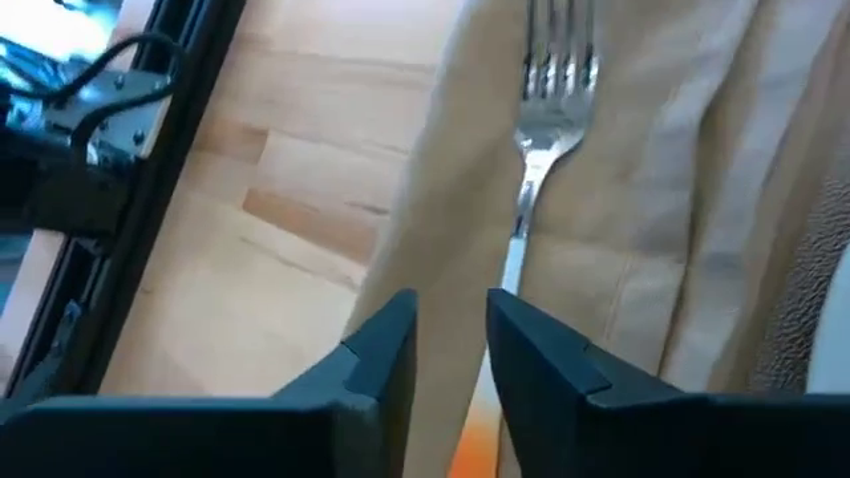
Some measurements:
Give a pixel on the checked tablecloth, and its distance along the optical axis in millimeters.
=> not in this picture
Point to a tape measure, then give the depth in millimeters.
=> tape measure not found
